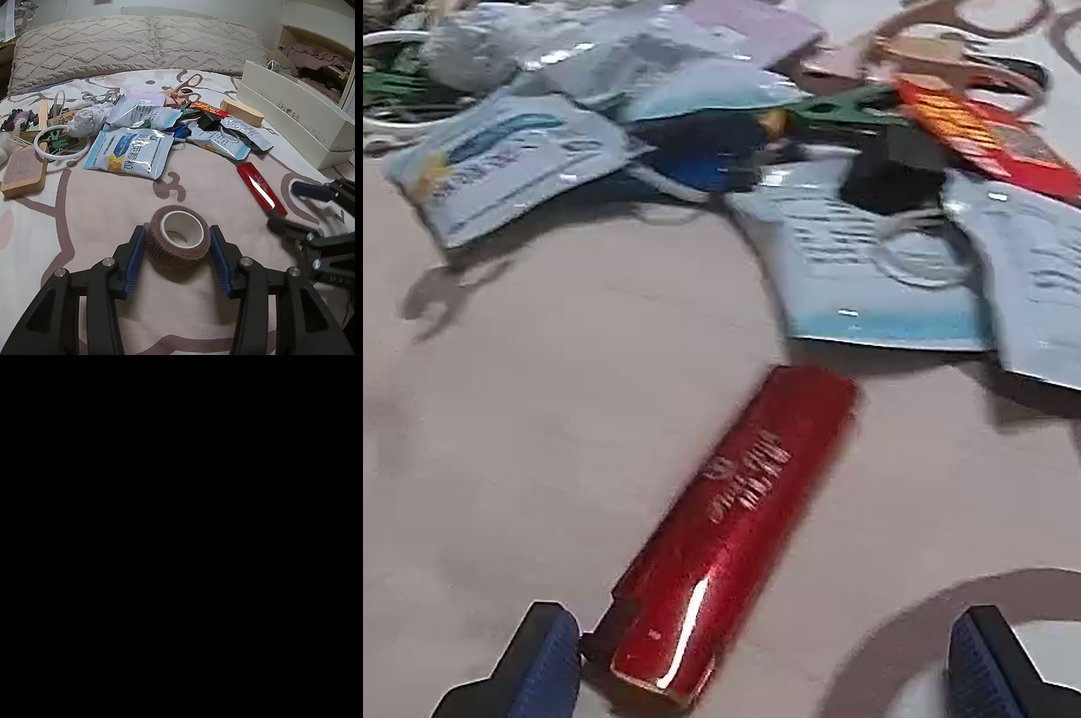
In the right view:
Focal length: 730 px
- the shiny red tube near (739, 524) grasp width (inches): 1
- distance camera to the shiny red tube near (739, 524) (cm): 13
